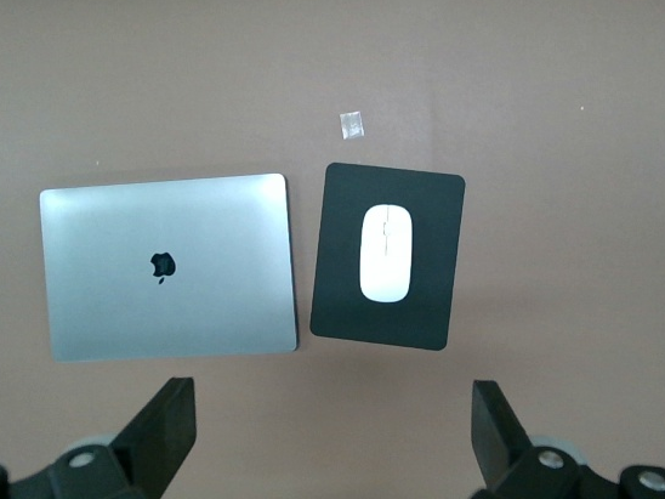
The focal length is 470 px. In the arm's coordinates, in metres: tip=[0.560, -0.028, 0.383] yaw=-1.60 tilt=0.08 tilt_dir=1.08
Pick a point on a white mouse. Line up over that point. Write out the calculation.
White mouse: pixel (386, 237)
Where the gripper would land: (379, 249)
Gap right in the image ≈ 0.009 m
Gap up in the image ≈ 0.013 m
Image right, in the arm's axes = (cos(yaw), sin(yaw)) = (cos(-1.60), sin(-1.60)) = (-0.029, -1.000)
Image up, in the arm's axes = (-sin(yaw), cos(yaw)) = (1.000, -0.029)
Move = gap right * image right + gap up * image up = 0.009 * (-0.029, -1.000) + 0.013 * (1.000, -0.029) = (0.013, -0.009) m
Target = tip + move = (0.560, -0.028) + (0.013, -0.009) = (0.573, -0.037) m
Length of the move = sqrt(0.013^2 + (-0.009)^2) = 0.016 m
Lined up before the move (within 0.02 m)? 0.016 < 0.02, so yes
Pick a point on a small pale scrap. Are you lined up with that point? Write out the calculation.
Small pale scrap: pixel (351, 119)
Where the gripper would land: (379, 249)
Gap right in the image ≈ -0.031 m
Gap up in the image ≈ 0.150 m
Image right, in the arm's axes = (cos(yaw), sin(yaw)) = (cos(-1.60), sin(-1.60)) = (-0.029, -1.000)
Image up, in the arm's axes = (-sin(yaw), cos(yaw)) = (1.000, -0.029)
Move = gap right * image right + gap up * image up = -0.031 * (-0.029, -1.000) + 0.150 * (1.000, -0.029) = (0.151, 0.027) m
Target = tip + move = (0.560, -0.028) + (0.151, 0.027) = (0.711, -0.001) m
Length of the move = sqrt(0.151^2 + 0.027^2) = 0.153 m
Lined up (within 0.02 m)? 0.153 >= 0.02, so no
